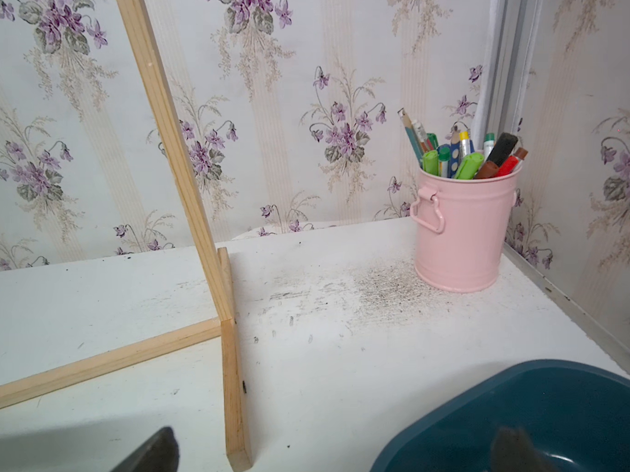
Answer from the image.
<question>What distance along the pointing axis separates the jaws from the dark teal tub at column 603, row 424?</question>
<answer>About 5.7cm.</answer>
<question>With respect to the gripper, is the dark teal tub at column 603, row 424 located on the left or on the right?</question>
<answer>Right.</answer>
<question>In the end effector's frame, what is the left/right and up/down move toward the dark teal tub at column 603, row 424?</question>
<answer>Right 15.0cm / down 6.1cm.</answer>
